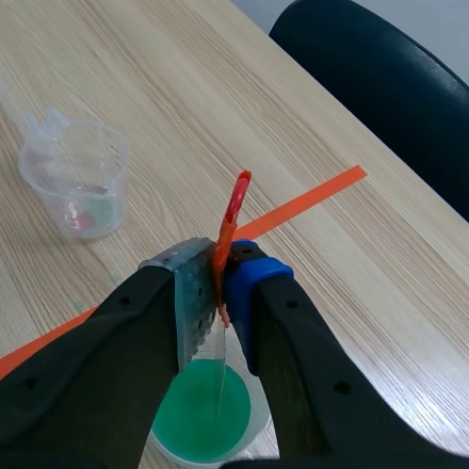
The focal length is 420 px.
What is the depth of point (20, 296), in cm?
38.3
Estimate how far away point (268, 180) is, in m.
0.506
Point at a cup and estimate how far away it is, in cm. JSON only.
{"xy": [73, 161], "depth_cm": 46.8}
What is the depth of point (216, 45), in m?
0.620
